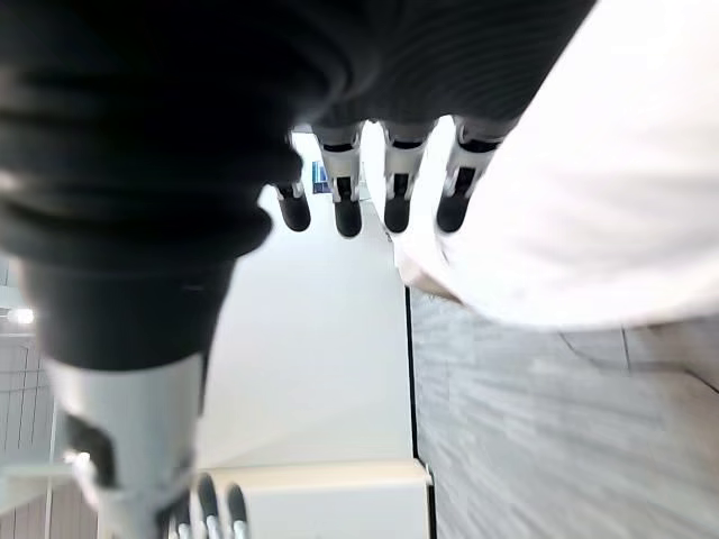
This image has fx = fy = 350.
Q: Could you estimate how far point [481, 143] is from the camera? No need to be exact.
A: 12 cm
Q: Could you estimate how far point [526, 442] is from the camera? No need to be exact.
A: 103 cm
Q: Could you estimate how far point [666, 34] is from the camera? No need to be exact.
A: 13 cm
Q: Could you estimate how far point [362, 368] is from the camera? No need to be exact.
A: 229 cm
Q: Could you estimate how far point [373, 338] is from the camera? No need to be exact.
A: 232 cm
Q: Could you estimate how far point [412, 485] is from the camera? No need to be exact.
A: 192 cm
